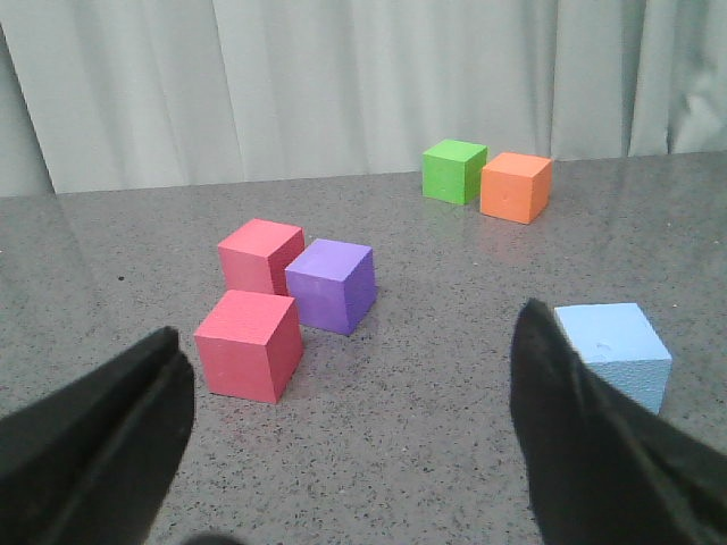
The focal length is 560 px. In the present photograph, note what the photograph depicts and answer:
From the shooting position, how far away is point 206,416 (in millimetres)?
432

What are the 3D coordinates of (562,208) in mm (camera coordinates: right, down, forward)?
(240, -47, 676)

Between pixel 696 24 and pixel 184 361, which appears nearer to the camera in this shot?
pixel 184 361

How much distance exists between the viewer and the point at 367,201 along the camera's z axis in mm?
736

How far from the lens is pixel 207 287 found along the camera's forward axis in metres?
0.587

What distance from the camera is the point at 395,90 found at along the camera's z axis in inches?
29.80

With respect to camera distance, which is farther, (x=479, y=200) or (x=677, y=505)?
(x=479, y=200)

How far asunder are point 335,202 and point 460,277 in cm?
23.9

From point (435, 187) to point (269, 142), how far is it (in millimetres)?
250

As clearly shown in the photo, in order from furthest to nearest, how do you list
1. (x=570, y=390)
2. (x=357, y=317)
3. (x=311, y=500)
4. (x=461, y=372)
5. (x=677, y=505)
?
(x=357, y=317)
(x=461, y=372)
(x=311, y=500)
(x=570, y=390)
(x=677, y=505)

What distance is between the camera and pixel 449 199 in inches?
28.05

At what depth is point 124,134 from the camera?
798 millimetres

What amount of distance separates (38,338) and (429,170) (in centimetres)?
47.0

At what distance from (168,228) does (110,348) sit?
0.232m

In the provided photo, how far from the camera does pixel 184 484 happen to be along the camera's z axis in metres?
0.382

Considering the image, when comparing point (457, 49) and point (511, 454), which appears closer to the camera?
point (511, 454)

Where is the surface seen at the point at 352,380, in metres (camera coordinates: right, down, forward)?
(-0.009, 0.108, 0.452)

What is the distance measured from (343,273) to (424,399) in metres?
0.125

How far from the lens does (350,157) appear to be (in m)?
0.803

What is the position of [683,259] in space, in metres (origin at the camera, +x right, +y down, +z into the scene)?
(0.319, 0.012, 0.562)

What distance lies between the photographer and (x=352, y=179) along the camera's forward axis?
2.629 ft

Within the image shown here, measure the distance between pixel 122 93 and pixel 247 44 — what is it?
0.191m

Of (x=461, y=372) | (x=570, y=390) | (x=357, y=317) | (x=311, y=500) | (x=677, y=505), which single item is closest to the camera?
(x=677, y=505)
